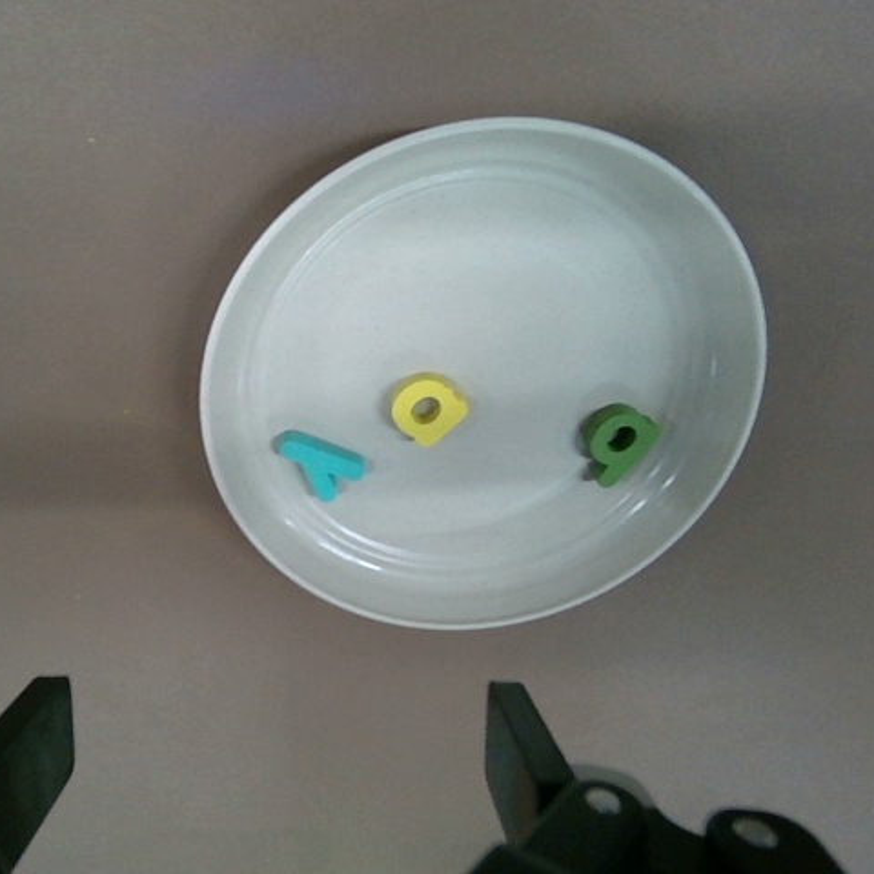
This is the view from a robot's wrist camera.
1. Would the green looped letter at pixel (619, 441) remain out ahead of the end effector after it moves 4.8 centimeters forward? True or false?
true
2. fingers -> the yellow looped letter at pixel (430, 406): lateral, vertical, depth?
right 5.0 centimeters, then up 5.9 centimeters, then forward 11.5 centimeters
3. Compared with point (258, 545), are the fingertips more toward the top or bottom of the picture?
bottom
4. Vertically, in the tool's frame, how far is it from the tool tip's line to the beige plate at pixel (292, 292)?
up 10.1 centimeters
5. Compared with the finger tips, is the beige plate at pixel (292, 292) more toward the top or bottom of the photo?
top
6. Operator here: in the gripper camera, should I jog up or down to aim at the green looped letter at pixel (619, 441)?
up
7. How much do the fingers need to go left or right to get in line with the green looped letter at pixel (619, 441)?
right 12.6 centimeters
